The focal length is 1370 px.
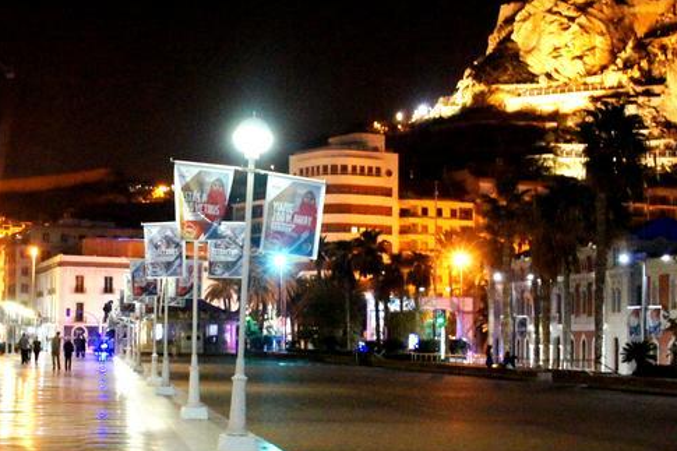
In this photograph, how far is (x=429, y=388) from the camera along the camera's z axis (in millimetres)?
54248

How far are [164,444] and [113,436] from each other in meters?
2.22

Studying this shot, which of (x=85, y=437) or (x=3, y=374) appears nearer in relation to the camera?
(x=85, y=437)

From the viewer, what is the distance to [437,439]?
85.8ft

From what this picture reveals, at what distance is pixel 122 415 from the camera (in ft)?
102

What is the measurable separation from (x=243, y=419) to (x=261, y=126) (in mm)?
5294

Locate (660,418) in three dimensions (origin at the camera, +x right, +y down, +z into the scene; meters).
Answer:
(8.19, 4.91, 35.13)

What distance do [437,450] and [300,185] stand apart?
513 centimetres

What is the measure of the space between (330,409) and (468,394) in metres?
14.0

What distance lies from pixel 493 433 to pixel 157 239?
12.8 meters

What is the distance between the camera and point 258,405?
38588mm

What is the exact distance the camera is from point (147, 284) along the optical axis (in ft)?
176

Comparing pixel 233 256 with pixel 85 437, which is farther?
pixel 233 256

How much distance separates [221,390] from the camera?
4971cm

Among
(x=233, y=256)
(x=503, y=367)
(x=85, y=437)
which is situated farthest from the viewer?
(x=503, y=367)

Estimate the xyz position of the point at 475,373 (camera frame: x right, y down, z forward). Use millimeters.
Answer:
(7272, 7885, 73143)

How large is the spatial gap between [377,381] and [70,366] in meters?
23.6

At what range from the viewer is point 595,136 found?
70126mm

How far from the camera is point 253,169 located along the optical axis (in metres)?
24.3

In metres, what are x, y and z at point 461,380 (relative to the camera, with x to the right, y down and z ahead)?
(6.01, 7.59, 67.20)

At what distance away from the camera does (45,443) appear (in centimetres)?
2259

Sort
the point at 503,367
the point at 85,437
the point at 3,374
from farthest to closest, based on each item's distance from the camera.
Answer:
the point at 503,367 → the point at 3,374 → the point at 85,437
